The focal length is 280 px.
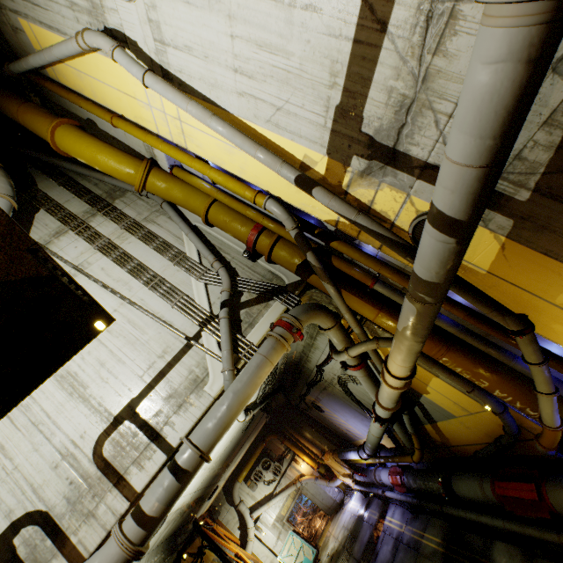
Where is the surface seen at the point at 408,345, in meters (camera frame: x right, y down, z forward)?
(2.13, 1.07, 4.73)

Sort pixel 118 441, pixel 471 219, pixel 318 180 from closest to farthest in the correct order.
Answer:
pixel 471 219 < pixel 318 180 < pixel 118 441

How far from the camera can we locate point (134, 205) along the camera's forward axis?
878 centimetres

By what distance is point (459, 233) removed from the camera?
9.55 feet

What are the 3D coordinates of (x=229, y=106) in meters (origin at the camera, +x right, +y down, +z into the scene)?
(-0.94, -3.15, 5.07)

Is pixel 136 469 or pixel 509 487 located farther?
pixel 509 487

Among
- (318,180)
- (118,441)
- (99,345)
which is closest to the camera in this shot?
(318,180)

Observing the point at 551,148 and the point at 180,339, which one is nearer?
the point at 551,148

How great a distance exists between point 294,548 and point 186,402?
732 inches

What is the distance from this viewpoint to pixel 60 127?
23.7ft

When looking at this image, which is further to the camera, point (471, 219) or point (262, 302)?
point (262, 302)

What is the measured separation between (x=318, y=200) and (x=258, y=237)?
2.88 m

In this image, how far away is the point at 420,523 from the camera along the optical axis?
33.2ft

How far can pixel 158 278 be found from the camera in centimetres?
723

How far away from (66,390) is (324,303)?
6216 mm

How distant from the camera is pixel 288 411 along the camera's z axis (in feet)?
66.3

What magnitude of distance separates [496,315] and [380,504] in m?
14.2

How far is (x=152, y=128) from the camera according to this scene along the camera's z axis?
693 centimetres

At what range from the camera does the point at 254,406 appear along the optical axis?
1009 cm

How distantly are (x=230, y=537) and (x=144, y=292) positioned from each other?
1907 centimetres

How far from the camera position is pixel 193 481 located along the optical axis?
8.54 metres

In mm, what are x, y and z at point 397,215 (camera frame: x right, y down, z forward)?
(1883, -1067, 4582)

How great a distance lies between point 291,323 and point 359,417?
921 centimetres
